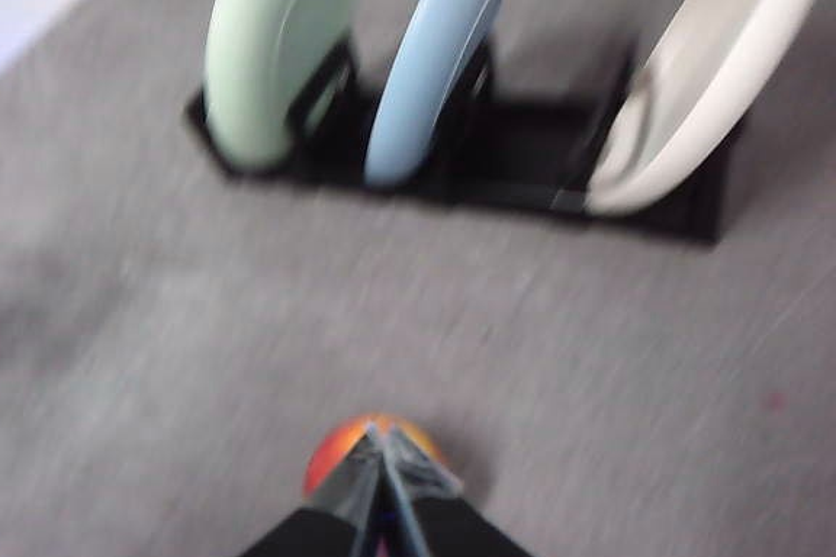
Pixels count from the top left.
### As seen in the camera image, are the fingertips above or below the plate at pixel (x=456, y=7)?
below

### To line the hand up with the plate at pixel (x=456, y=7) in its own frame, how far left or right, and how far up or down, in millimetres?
right 40 millimetres; up 102 millimetres

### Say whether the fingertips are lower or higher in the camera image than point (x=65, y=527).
higher

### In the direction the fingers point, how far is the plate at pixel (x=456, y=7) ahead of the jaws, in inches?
10.6 inches

